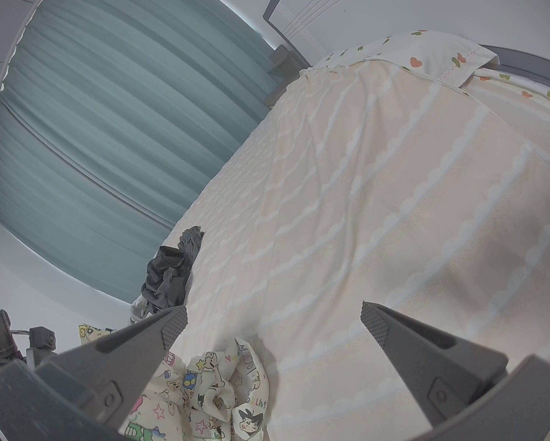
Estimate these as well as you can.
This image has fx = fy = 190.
Prompt: Depth to the point at (332, 140), please. Measure in m. Roughly is fine.
Response: Approximately 0.3 metres.

Prompt: Depth to the point at (264, 107), please. Measure in m. Roughly is fine.
Response: Approximately 1.3 metres.

Prompt: Depth to the point at (309, 188), please. Measure in m. Roughly is fine.
Response: Approximately 0.4 metres.

Prompt: Depth to the point at (236, 101), please. Measure in m. Roughly is fine.
Response: Approximately 1.3 metres.

Prompt: Depth to the point at (103, 223), please. Measure in m. Roughly is fine.
Response: Approximately 1.4 metres.

Prompt: Depth to the point at (164, 184), please. Measure in m. Roughly is fine.
Response: Approximately 1.5 metres.

